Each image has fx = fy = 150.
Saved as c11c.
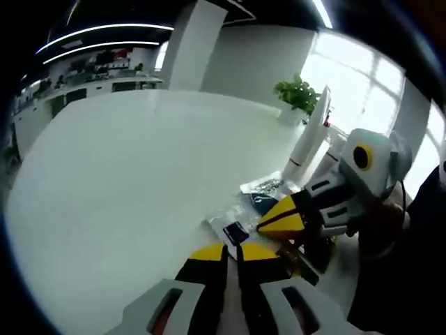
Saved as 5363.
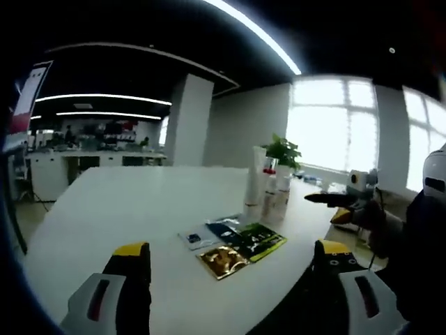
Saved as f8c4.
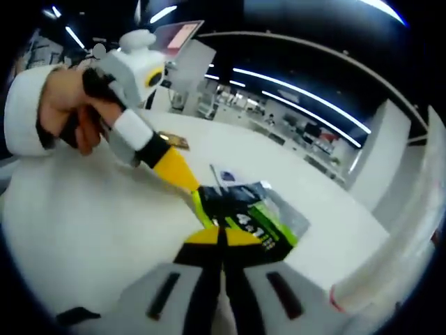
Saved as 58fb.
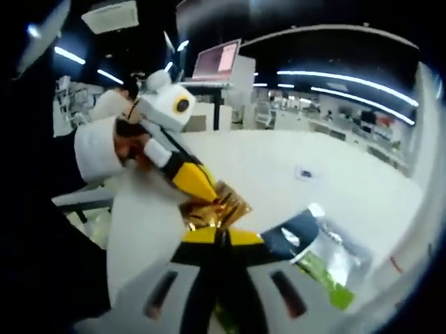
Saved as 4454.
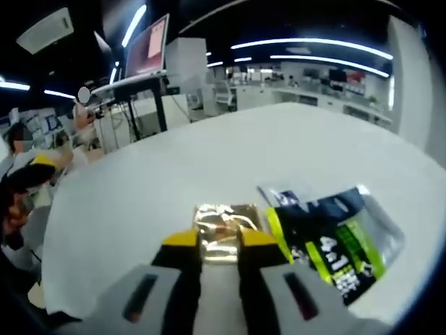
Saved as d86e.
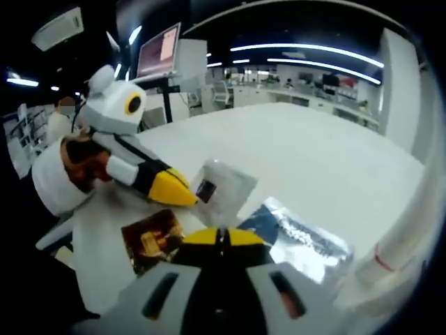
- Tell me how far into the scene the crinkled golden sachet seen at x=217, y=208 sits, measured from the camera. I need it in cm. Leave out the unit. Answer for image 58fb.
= 15.0
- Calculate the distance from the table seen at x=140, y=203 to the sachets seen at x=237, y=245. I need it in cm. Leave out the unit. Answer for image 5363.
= 30.8
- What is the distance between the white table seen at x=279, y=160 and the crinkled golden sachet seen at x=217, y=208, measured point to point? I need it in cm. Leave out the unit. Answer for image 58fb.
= 22.3
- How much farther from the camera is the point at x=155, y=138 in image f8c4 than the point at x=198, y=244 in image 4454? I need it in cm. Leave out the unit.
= 2.1
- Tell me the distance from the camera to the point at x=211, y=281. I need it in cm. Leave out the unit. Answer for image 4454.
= 9.5
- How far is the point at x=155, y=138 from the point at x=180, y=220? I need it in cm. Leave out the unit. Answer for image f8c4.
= 8.0
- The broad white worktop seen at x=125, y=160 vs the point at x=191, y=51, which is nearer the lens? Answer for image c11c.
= broad white worktop seen at x=125, y=160
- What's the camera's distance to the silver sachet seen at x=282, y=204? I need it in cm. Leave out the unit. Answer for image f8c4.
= 23.2
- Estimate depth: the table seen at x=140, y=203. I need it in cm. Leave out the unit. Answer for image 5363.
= 37.5
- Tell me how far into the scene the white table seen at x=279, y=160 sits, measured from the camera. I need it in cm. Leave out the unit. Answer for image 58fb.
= 31.9
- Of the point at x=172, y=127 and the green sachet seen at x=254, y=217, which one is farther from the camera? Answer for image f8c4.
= point at x=172, y=127
